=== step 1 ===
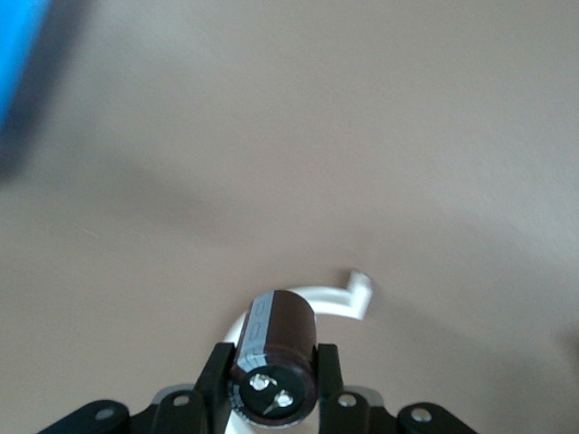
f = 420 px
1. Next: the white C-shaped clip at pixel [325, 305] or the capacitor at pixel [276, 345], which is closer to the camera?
capacitor
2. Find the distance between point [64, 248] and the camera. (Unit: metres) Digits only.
0.327
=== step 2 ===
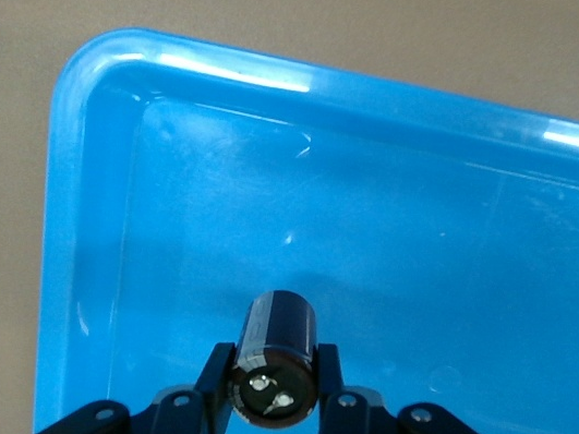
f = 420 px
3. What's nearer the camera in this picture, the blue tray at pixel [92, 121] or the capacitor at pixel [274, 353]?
capacitor
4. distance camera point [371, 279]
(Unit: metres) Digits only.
0.204
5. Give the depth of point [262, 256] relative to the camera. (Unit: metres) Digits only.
0.205
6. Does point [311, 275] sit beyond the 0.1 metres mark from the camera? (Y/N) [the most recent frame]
Y
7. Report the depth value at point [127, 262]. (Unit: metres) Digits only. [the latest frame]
0.211
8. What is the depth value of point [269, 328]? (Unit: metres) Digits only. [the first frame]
0.146
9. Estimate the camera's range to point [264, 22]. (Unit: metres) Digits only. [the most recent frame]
0.184
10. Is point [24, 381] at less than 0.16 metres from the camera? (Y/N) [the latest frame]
N
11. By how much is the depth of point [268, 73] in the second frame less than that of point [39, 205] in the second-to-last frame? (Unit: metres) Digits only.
0.163
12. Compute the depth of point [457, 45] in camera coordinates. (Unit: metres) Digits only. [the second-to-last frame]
0.279
